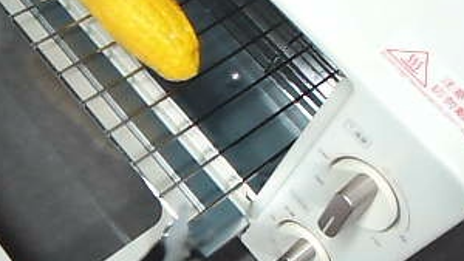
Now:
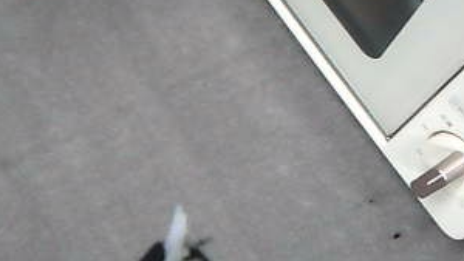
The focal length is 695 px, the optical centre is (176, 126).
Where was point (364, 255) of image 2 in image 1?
out of view
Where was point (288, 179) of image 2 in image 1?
out of view
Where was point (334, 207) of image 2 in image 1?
out of view
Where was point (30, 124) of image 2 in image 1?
out of view
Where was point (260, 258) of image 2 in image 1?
out of view
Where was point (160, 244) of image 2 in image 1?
on the gripper
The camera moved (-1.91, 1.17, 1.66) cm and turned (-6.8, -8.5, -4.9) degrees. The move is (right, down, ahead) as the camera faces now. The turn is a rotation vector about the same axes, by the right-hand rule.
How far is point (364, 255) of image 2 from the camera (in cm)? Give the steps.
In image 1: out of view, so can't triangulate
Estimated depth: about 40.1 cm
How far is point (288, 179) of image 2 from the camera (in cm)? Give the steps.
In image 1: out of view, so can't triangulate
Estimated depth: about 41.4 cm
